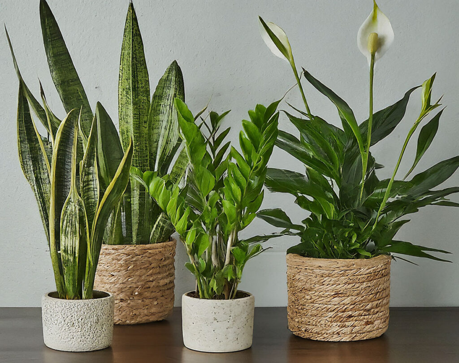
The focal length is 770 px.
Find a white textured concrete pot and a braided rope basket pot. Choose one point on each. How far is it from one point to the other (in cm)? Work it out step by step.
White textured concrete pot: at (217, 323), depth ~ 139.0 cm
Braided rope basket pot: at (338, 297), depth ~ 144.6 cm
Offset in the image plane ~ 22.8 cm
Depth offset = 144.6 - 139.0 = 5.6 cm
Straight-line distance = sqrt(offset in the image plane**2 + depth offset**2) = sqrt(22.8**2 + 5.6**2) = 23.5 cm
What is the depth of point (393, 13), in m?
1.800
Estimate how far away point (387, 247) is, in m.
1.485
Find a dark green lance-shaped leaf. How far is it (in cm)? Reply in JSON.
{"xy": [60, 191], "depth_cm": 141.4}
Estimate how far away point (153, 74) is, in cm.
177.0
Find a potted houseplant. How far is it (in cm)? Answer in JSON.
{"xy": [71, 225], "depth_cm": 137.8}
